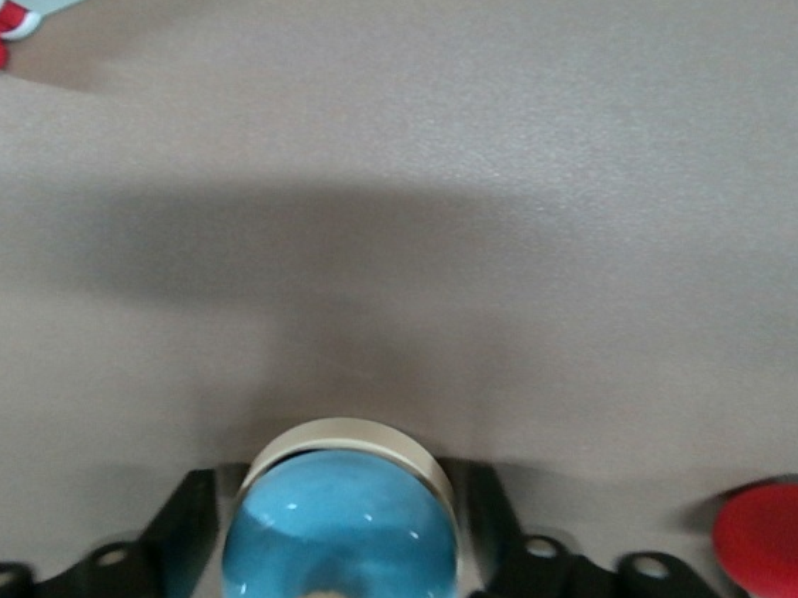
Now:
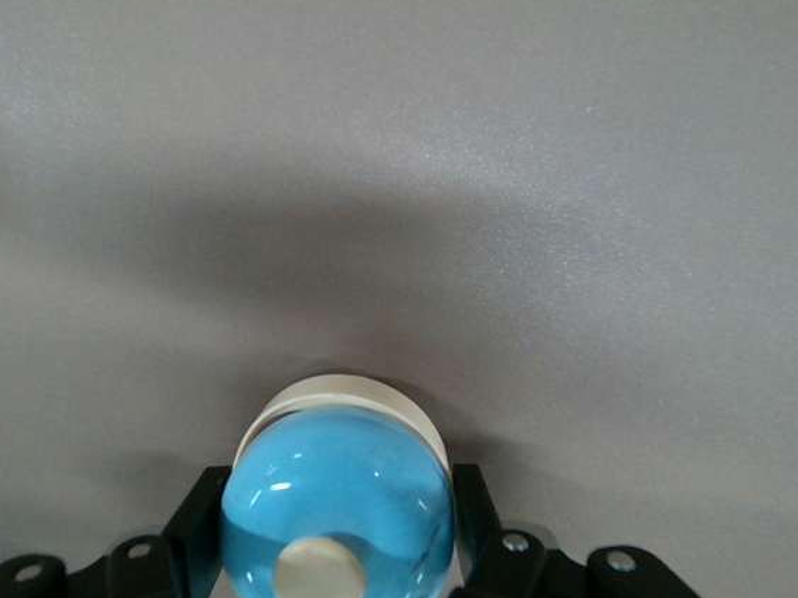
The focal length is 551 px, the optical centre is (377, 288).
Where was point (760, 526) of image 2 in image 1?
out of view
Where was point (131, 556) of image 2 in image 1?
on the gripper
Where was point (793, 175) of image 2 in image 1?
out of view
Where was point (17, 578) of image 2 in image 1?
on the gripper
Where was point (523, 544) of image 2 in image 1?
on the gripper
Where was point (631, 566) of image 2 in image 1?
on the gripper
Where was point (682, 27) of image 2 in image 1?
out of view
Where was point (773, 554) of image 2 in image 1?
out of view
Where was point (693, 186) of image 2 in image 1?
out of view
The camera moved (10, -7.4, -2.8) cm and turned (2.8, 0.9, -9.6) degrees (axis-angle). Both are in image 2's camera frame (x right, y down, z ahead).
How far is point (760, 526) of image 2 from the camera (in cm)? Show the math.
In image 1: out of view, so can't triangulate
Depth by eye ≈ 15.7 cm
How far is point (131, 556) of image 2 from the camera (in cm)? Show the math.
In image 1: it moves with the camera, so can't triangulate
Depth by eye ≈ 10.9 cm
